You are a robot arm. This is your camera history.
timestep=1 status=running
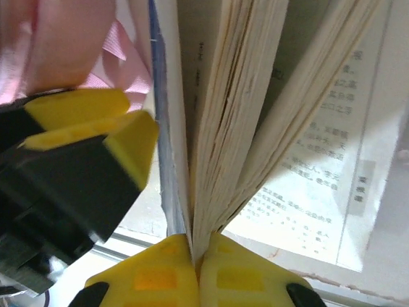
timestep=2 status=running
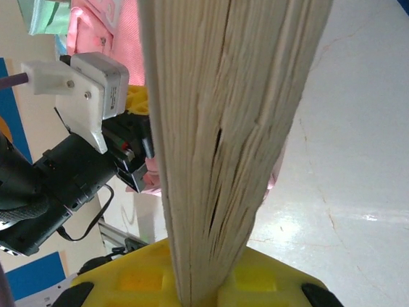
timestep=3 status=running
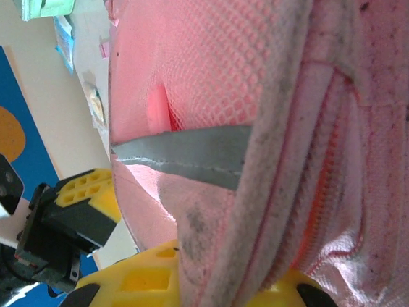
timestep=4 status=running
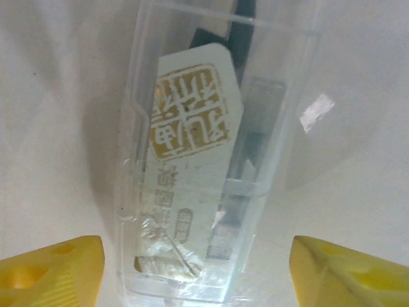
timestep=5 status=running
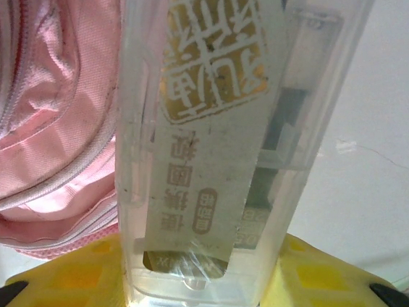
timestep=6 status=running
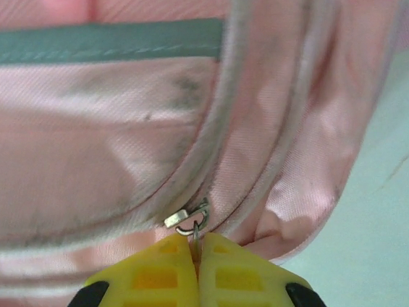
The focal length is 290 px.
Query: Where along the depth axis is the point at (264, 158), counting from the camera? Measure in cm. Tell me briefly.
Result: I'd say 14 cm.
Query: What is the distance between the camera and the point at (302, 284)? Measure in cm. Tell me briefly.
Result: It's about 6 cm away.
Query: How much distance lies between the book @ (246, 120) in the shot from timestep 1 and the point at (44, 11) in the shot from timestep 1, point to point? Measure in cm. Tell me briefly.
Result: 14 cm
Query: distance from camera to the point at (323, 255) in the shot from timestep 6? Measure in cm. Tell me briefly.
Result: It's 20 cm away.
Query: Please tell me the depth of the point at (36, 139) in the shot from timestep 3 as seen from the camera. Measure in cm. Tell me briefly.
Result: About 70 cm from the camera.
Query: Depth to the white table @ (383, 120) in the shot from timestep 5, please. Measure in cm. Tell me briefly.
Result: It's 19 cm away.
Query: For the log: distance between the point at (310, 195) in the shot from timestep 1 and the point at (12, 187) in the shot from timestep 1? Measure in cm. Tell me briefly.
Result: It's about 15 cm.
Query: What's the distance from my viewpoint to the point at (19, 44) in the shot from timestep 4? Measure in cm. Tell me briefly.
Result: The point at (19, 44) in the shot from timestep 4 sits about 8 cm away.
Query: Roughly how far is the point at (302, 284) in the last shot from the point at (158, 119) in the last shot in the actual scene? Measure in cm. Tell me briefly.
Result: 9 cm
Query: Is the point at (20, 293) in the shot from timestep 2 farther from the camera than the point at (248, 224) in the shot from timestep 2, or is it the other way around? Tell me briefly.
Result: My answer is the point at (20, 293) in the shot from timestep 2.
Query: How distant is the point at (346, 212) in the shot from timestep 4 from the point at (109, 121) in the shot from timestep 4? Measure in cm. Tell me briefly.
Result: roughly 9 cm
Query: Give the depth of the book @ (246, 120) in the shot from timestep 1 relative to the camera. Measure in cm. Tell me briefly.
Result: The book @ (246, 120) in the shot from timestep 1 sits about 8 cm away.
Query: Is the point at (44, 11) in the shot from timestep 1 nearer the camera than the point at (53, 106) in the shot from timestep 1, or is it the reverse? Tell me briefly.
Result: Closer: the point at (44, 11) in the shot from timestep 1
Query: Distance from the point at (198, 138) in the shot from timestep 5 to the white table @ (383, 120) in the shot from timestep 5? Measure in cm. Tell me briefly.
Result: 17 cm
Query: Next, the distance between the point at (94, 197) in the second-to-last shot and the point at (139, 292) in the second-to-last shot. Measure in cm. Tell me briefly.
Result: Roughly 10 cm in a straight line.
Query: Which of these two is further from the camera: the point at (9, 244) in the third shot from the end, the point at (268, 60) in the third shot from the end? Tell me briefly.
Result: The point at (9, 244) in the third shot from the end is farther.
